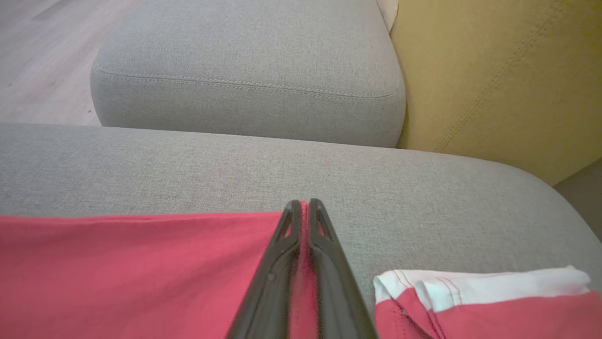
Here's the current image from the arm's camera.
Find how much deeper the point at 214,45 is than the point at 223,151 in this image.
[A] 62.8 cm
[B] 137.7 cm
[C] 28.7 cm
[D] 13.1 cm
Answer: D
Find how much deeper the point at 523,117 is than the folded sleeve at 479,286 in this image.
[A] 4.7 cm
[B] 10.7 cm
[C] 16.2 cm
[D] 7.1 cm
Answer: C
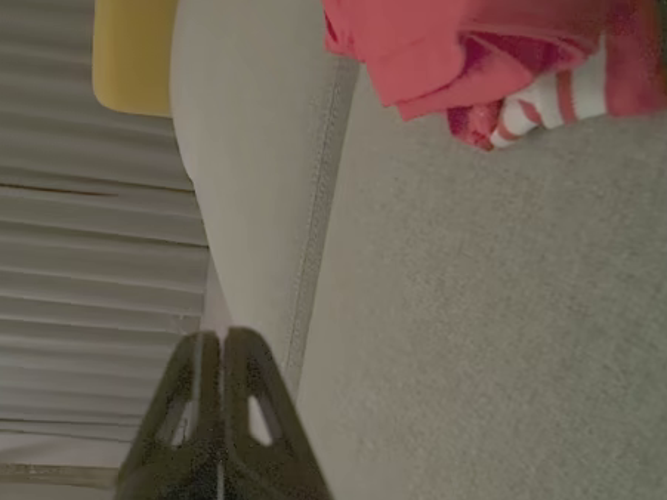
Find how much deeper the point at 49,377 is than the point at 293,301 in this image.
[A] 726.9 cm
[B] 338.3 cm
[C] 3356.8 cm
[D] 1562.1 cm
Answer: B
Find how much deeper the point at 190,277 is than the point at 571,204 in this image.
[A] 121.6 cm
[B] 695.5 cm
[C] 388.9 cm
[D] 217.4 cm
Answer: C
